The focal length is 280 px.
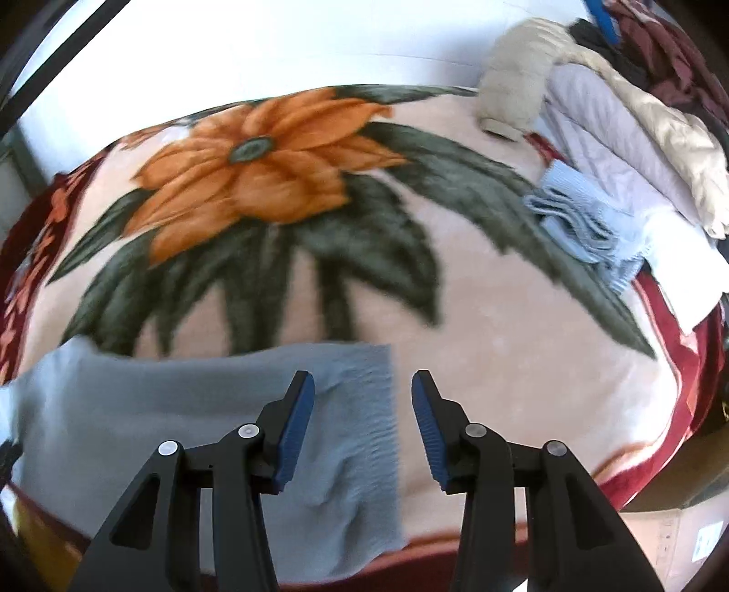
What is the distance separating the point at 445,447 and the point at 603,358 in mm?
242

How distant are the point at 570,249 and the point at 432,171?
0.19 metres

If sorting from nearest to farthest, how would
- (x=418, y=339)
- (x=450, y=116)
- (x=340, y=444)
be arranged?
1. (x=340, y=444)
2. (x=418, y=339)
3. (x=450, y=116)

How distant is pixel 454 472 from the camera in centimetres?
6.5

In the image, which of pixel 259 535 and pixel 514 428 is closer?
pixel 259 535

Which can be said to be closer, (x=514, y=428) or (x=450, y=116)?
(x=514, y=428)

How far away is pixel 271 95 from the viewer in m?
0.54

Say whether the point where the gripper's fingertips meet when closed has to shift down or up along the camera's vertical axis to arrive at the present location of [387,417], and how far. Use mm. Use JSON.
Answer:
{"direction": "down", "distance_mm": 25}

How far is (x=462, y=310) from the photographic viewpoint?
0.21m

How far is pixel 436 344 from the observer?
19.4cm

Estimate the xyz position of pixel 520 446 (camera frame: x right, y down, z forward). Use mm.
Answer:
(49, 44, 71)

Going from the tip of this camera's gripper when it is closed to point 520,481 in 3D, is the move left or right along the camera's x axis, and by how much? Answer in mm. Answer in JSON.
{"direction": "right", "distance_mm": 45}

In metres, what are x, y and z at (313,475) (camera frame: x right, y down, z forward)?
(-0.029, 0.095, 0.136)

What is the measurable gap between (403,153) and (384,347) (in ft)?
1.03

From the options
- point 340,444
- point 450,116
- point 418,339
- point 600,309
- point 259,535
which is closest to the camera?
point 259,535

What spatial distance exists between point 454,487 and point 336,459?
90mm

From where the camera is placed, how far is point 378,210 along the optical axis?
0.27m

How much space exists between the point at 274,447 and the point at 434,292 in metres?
0.17

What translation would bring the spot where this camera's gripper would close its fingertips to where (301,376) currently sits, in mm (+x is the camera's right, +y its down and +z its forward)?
(-26, -8, -21)

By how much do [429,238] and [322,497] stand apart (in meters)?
0.22

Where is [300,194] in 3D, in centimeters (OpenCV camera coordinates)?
(-7.3, -12.6, 29.3)

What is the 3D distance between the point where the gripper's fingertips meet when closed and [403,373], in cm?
6.3

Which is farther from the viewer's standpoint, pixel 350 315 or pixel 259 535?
pixel 350 315

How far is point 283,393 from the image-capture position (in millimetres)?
160

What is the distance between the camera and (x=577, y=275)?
0.24 m

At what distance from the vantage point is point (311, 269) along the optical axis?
0.749 feet

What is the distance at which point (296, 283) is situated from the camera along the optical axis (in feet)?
0.72
